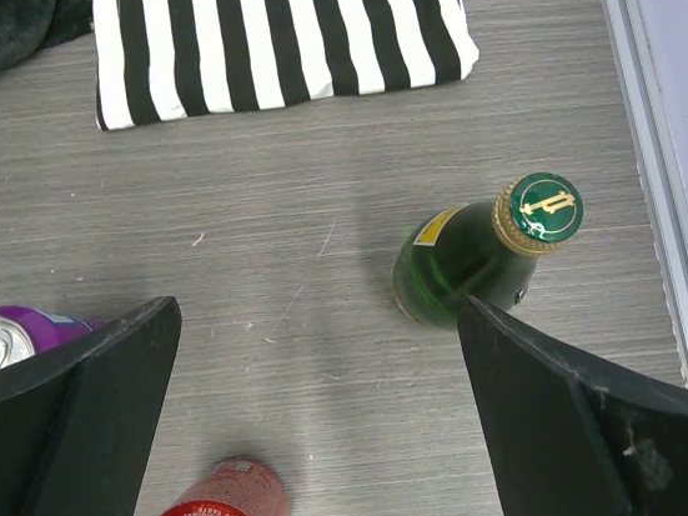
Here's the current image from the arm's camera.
point (638, 149)/the bottle seen at (450, 279) closer to camera = bottle seen at (450, 279)
point (74, 477) observed depth (centimetres) = 9
point (401, 109) distance from viewpoint (centimetres) = 37
point (28, 83) depth from viewpoint (centimetres) = 37
camera depth of point (352, 339) (centimetres) = 34
point (250, 25) z-depth (centimetres) = 37
camera range to point (202, 80) (centimetres) = 35
point (250, 25) to the bottle seen at (450, 279) dist (centimetres) = 27
